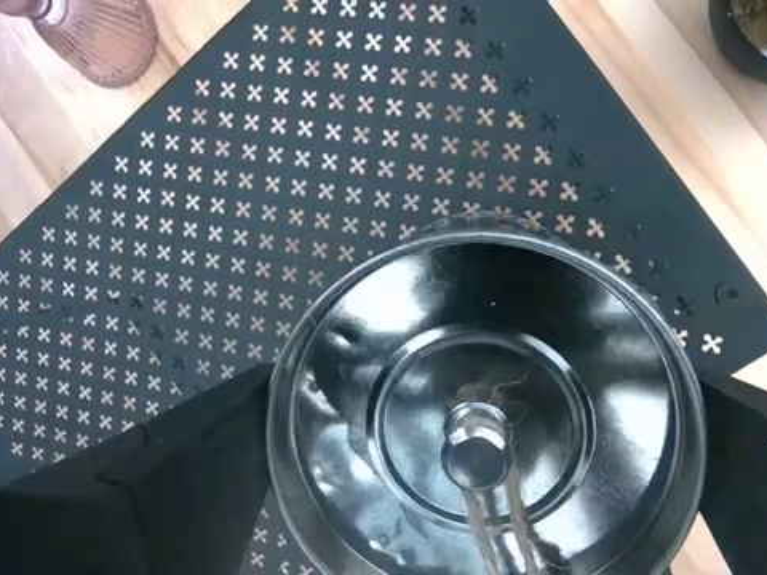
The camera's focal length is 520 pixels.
What about the silver candle stick holder at (488,419), within 11 mm of the jaw tips? Write 1 for yes and 0 for no.
Answer: 0
